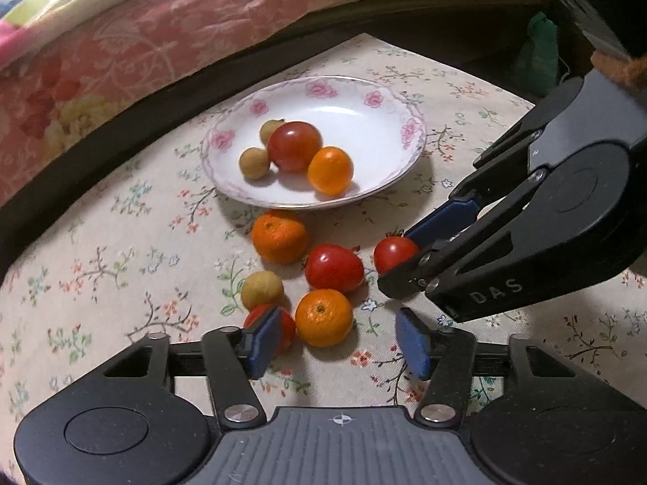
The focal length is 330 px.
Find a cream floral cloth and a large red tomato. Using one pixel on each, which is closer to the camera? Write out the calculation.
Cream floral cloth: at (150, 251), depth ~ 22.9 cm
Large red tomato: at (331, 265), depth ~ 18.9 cm
Comparison: 18.9 < 22.9
Answer: large red tomato
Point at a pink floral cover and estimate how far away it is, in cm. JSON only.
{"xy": [150, 56], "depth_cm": 26.7}
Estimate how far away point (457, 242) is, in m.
0.128
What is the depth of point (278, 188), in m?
0.253
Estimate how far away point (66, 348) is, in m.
0.174
